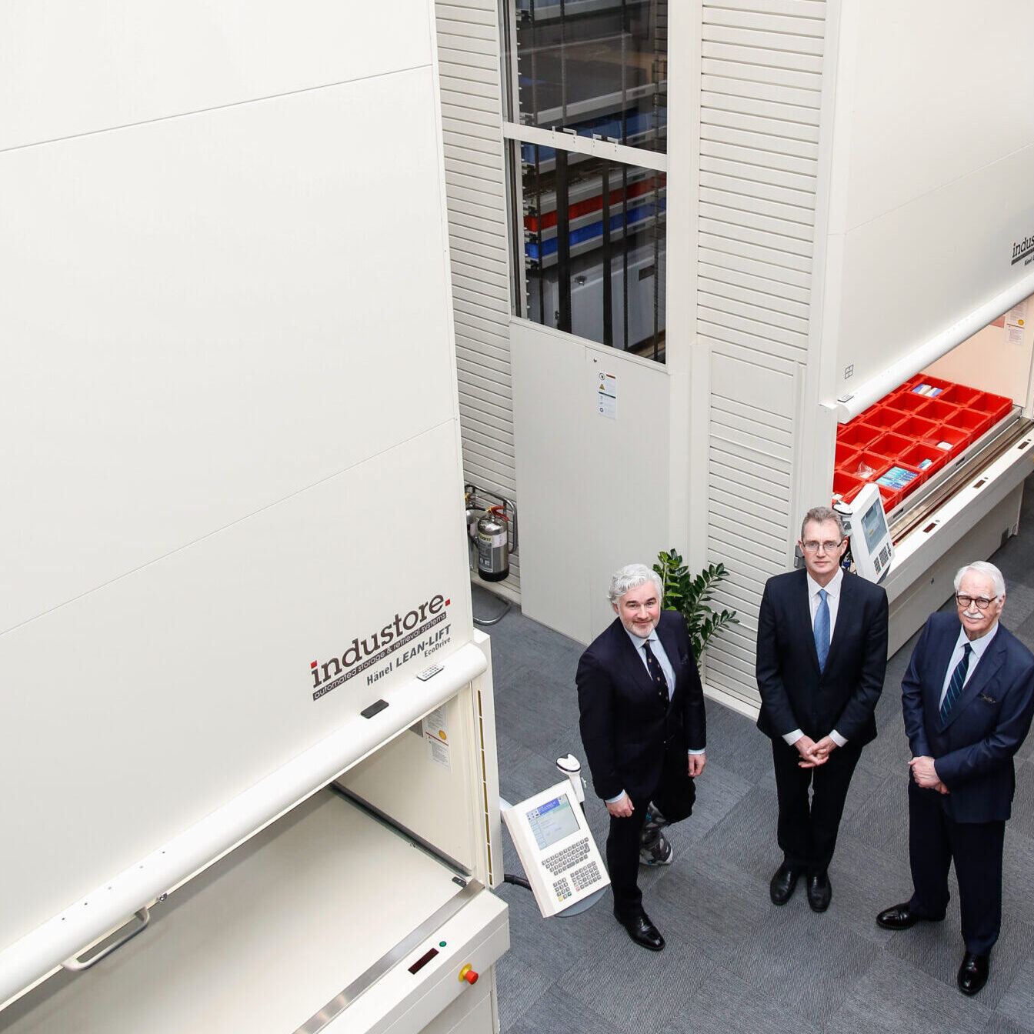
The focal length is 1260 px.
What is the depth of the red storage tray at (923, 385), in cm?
694.1
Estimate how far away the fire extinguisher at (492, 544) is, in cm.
646.9
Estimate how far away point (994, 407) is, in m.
6.770
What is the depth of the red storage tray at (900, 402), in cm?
671.1
